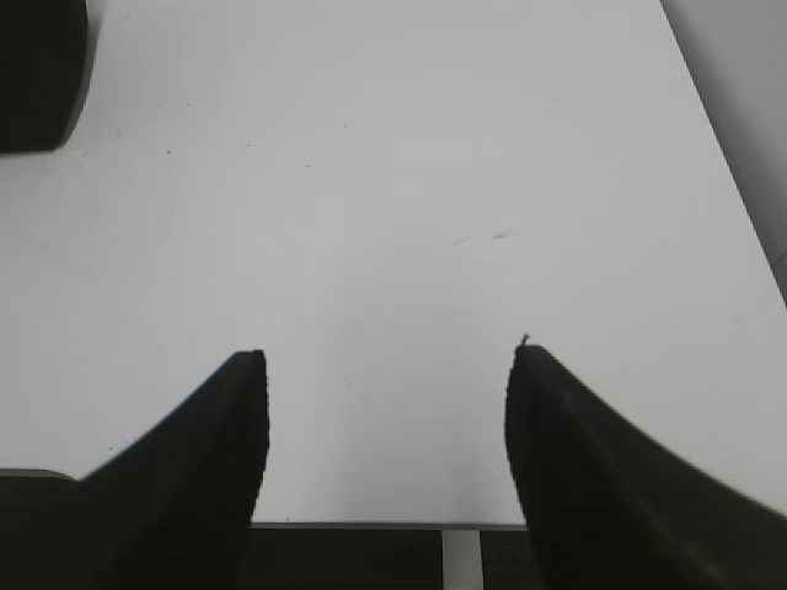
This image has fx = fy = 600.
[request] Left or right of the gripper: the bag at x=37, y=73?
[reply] left
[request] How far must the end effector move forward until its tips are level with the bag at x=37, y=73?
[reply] 315 millimetres
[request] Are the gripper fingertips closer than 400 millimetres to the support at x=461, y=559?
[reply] yes
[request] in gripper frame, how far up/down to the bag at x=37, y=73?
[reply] 28 millimetres up
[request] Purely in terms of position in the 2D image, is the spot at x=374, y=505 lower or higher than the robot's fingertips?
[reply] lower
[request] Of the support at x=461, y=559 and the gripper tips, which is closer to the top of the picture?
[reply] the gripper tips
